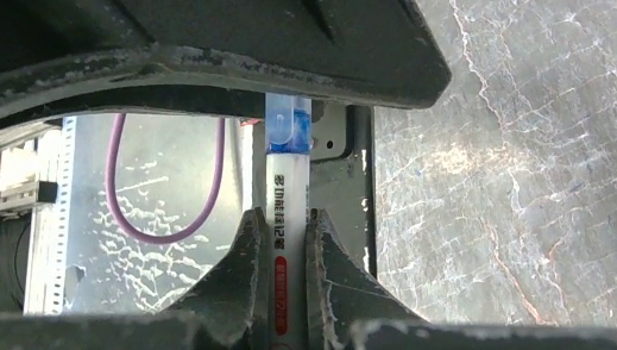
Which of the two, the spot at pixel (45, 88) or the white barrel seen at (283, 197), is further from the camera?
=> white barrel seen at (283, 197)
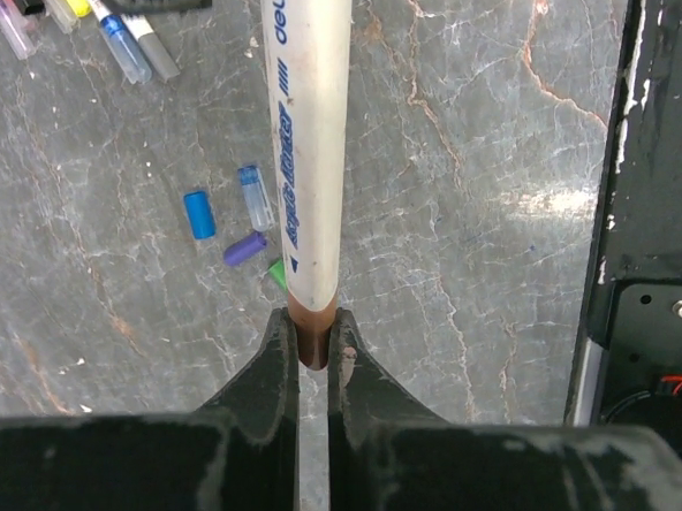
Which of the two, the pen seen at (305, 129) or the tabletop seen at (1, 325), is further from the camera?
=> tabletop
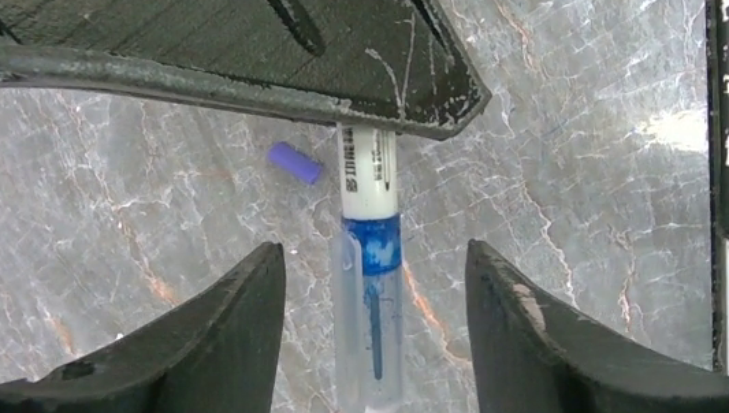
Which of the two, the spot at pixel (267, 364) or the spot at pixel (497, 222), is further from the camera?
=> spot at pixel (497, 222)
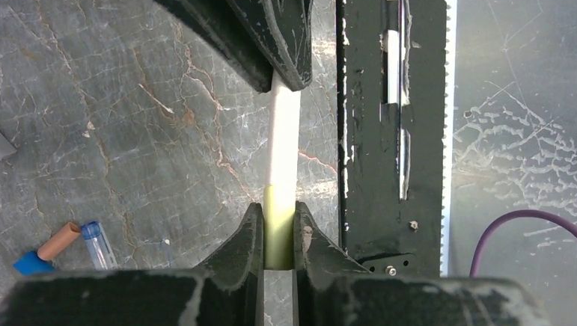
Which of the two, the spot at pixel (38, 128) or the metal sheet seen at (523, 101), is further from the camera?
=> metal sheet seen at (523, 101)
